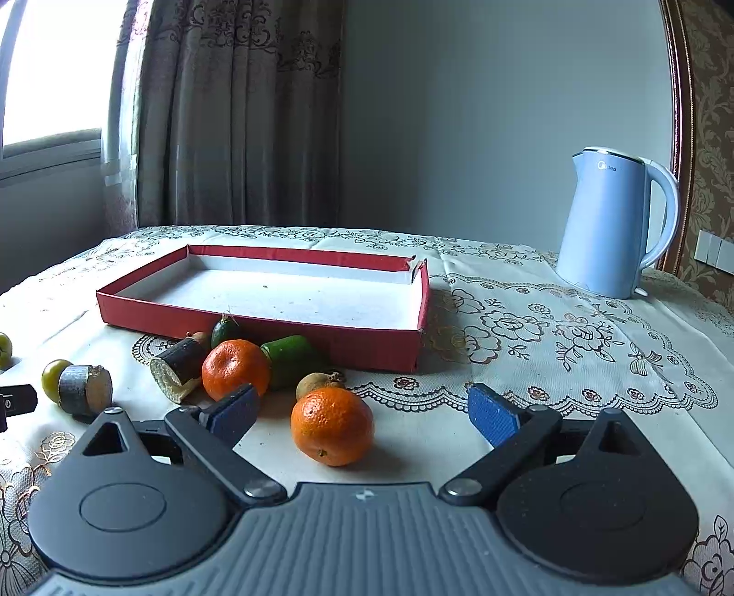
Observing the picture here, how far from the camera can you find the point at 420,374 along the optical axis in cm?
24.9

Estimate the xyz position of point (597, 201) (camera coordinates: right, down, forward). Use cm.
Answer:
(35.4, -15.7, 41.5)

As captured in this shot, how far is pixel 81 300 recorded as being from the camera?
322 millimetres

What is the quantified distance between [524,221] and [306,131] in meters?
0.830

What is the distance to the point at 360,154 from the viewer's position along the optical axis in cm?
125.5

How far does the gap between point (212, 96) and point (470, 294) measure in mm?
867

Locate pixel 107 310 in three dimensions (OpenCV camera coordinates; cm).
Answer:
(-24.8, 0.5, 26.5)

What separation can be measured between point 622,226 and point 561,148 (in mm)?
634

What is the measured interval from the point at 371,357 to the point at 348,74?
133.3 cm

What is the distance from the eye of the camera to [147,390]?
207 millimetres

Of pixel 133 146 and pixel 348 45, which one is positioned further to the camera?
pixel 348 45

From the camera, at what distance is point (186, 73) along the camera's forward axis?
2.076 ft

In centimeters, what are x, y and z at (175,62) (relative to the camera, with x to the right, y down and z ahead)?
(-48.1, -61.9, 61.3)

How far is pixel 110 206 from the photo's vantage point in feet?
2.298

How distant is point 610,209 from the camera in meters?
0.400

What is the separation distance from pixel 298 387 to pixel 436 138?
112.2 centimetres

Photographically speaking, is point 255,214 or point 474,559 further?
point 255,214

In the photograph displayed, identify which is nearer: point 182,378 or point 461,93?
point 182,378

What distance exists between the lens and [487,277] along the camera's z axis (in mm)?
460

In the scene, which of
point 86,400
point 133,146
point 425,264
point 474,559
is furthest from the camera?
point 133,146

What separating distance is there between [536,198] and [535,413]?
1074mm

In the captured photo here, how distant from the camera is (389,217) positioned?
4.184 feet

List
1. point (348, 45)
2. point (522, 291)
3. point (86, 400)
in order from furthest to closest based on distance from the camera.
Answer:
point (348, 45)
point (522, 291)
point (86, 400)
